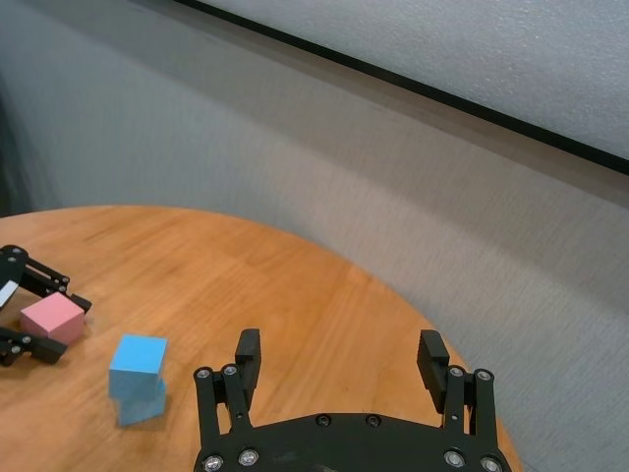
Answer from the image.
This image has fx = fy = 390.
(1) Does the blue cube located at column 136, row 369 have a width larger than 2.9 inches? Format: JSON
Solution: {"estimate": false}
